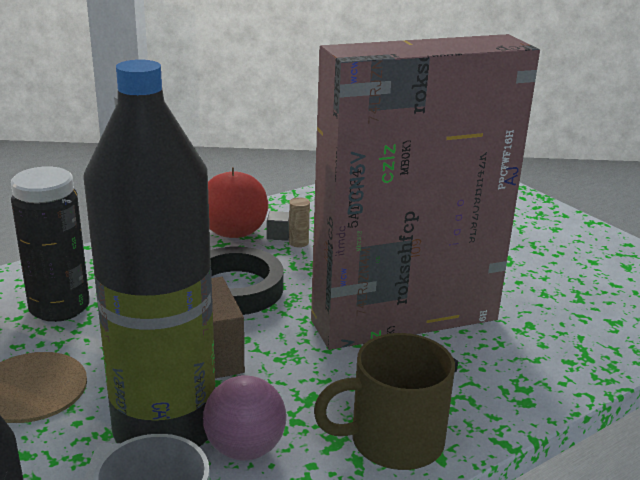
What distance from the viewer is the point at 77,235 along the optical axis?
810 millimetres

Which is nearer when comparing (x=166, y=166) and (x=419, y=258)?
(x=166, y=166)

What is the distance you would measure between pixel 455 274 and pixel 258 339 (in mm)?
205

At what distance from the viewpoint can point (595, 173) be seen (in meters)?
3.659

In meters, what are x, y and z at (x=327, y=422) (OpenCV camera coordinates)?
(0.006, 0.146, 0.663)

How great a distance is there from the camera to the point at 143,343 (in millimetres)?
616

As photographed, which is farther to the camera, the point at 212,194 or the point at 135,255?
the point at 212,194

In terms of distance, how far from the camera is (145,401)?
641mm

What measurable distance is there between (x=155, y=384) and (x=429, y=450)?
224mm

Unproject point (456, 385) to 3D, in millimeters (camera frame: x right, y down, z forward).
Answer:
(126, 135, 765)

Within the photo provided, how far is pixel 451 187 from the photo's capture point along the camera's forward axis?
0.767m

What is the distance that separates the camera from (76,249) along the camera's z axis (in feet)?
2.667

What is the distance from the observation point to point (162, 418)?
65.0 cm

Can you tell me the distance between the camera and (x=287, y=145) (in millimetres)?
3788

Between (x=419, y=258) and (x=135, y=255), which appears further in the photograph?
(x=419, y=258)

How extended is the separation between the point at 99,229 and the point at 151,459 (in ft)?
0.536

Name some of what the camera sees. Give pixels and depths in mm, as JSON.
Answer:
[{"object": "cube", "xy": [278, 225], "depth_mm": 996}, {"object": "mug", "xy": [394, 412], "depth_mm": 640}]

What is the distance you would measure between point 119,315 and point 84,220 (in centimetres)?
260.6
